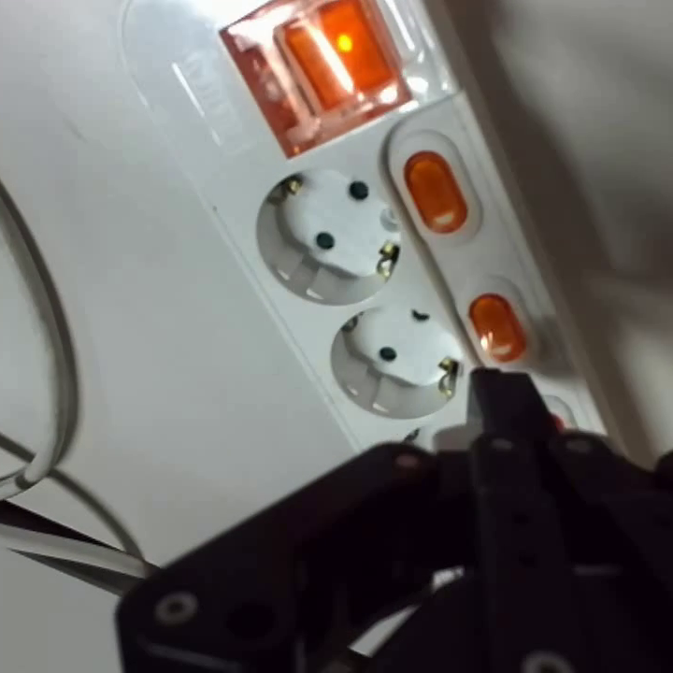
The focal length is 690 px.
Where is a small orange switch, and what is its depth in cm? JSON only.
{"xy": [433, 185], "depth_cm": 17.2}
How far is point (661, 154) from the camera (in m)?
0.196
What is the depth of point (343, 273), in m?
0.201
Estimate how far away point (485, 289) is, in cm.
18.8
